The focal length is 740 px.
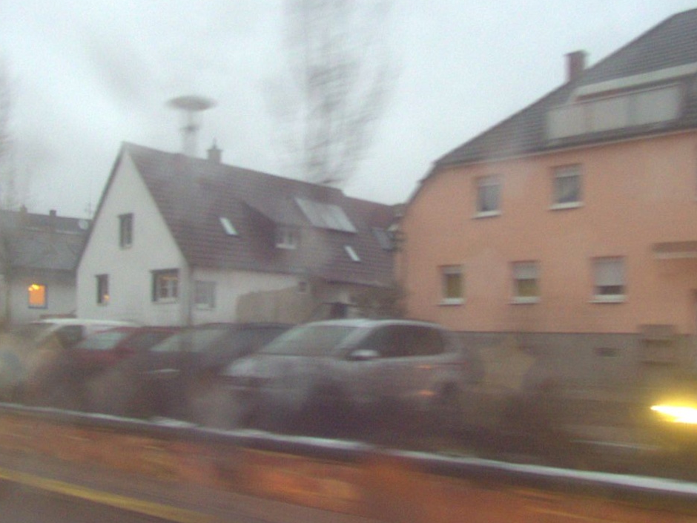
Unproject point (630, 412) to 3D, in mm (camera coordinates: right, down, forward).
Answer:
(1881, 997, 5174)

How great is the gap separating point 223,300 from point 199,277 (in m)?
1.47

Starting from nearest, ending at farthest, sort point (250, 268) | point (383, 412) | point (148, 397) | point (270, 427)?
point (383, 412) < point (270, 427) < point (148, 397) < point (250, 268)

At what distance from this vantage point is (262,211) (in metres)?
35.0

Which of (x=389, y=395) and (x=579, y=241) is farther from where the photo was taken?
(x=579, y=241)

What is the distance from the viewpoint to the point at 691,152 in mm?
20367

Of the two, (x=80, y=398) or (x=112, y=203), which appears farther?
(x=112, y=203)

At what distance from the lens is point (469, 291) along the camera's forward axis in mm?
23442

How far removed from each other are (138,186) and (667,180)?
64.8 ft

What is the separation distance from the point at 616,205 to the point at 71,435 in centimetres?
1728

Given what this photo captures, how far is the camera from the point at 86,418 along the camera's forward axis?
27.0ft

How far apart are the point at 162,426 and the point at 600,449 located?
4394mm

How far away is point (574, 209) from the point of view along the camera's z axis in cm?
2221

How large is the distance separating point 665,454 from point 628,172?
1691cm

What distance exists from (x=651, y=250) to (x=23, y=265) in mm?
16707

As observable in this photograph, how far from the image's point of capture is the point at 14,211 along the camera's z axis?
62.6 feet

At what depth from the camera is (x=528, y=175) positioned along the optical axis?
22.8 m

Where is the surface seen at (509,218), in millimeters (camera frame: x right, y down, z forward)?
(4704, -1212, 22976)

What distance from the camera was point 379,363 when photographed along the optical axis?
6.60 meters

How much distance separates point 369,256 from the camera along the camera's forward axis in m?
38.9

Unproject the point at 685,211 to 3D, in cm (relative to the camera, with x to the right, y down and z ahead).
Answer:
(854, -120, 2026)

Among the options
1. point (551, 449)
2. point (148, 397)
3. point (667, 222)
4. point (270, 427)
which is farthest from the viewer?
point (667, 222)

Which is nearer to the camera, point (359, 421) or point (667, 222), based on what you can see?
point (359, 421)
